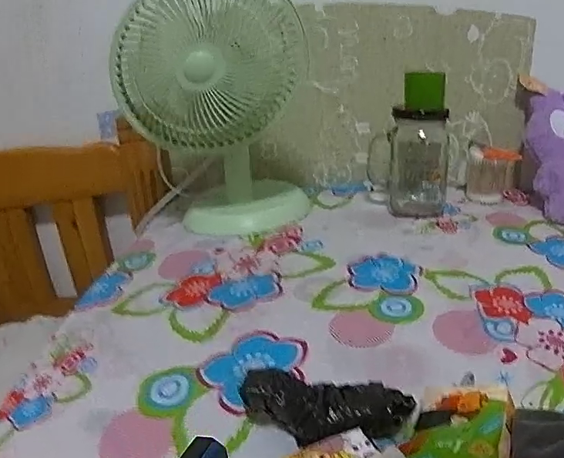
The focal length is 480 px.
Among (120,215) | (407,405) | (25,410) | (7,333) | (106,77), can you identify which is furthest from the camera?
(120,215)

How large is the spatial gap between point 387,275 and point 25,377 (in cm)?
35.7

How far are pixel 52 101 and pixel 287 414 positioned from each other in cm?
71.0

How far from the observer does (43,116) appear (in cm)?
74.7

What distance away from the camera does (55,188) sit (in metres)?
0.763

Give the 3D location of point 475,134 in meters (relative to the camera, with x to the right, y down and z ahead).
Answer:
(0.286, -0.154, 0.677)

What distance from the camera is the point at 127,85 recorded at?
50.2 cm

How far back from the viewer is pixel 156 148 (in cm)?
70.7

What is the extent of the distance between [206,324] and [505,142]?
0.533 m

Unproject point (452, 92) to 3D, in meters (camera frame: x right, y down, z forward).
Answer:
(0.243, -0.212, 0.660)

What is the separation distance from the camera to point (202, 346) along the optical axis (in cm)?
37.8

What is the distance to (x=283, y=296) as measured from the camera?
439 mm

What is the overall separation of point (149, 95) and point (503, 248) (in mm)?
431

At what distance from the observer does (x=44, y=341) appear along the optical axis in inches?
22.19

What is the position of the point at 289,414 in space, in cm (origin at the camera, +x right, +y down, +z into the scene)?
(0.2, 10.7, 26.3)

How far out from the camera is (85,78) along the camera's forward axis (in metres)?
0.717

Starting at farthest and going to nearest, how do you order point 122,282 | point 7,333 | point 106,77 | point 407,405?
1. point 106,77
2. point 7,333
3. point 122,282
4. point 407,405

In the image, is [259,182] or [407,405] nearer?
[407,405]

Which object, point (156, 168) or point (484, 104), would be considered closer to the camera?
point (484, 104)

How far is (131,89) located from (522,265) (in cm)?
46.9

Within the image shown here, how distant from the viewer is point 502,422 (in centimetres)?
22.4

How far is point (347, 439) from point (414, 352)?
12.0 centimetres

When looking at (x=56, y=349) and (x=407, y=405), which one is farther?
(x=56, y=349)
